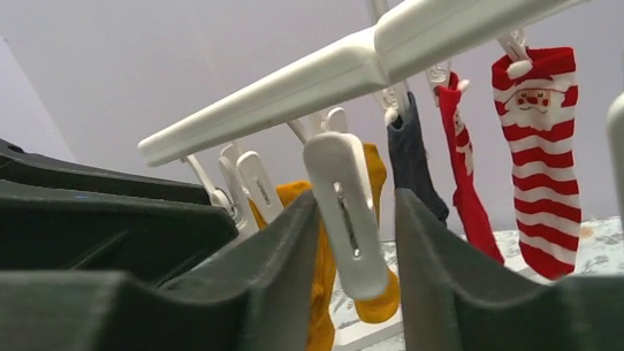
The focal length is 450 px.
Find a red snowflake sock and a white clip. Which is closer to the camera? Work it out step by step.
Red snowflake sock: at (537, 91), depth ≈ 40.9 cm
White clip: at (334, 161), depth ≈ 13.4 cm
Comparison: 13.4 < 40.9
Closer to the camera: white clip
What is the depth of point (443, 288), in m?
0.071
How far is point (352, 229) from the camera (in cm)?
14.4
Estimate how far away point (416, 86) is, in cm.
70.0
